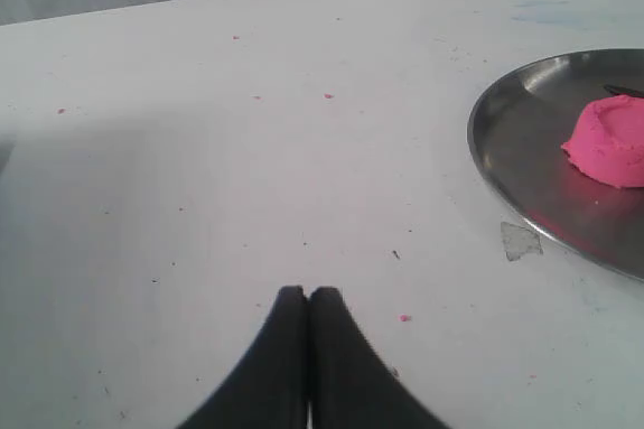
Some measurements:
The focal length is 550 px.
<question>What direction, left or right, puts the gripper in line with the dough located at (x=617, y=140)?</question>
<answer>right</answer>
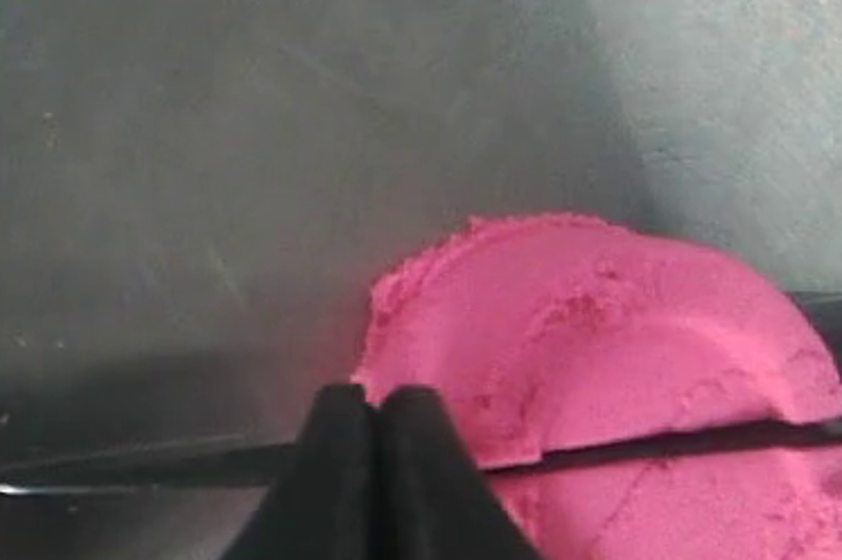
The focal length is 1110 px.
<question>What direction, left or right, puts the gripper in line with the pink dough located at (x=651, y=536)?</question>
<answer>right</answer>
